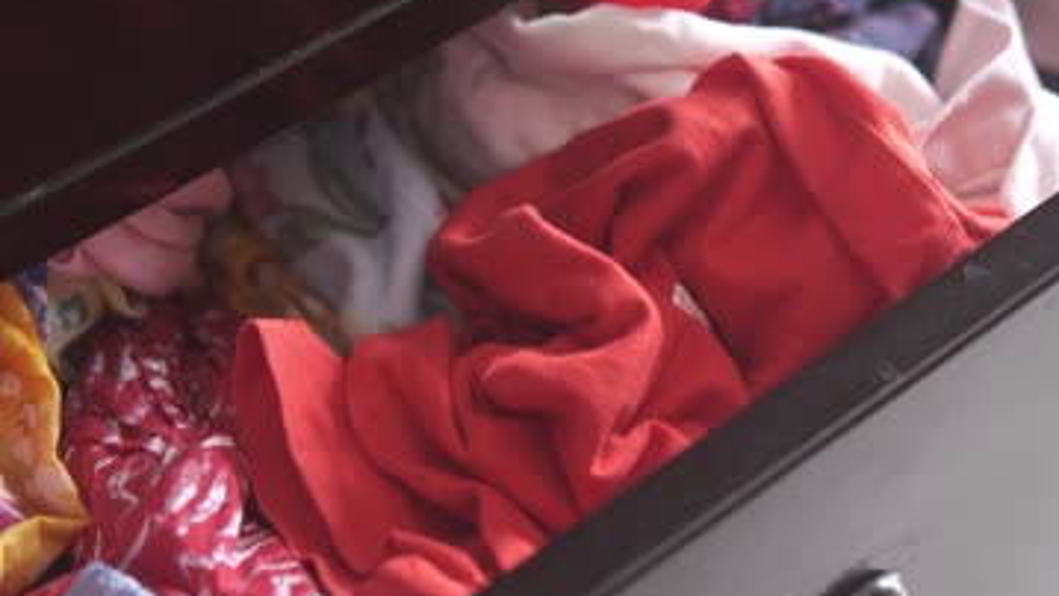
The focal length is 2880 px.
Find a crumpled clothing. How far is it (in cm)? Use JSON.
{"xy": [594, 328], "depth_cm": 121.5}
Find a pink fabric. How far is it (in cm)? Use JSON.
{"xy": [668, 51], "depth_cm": 135.2}
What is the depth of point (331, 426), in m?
1.211
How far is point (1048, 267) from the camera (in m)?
1.106
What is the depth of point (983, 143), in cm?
136.2
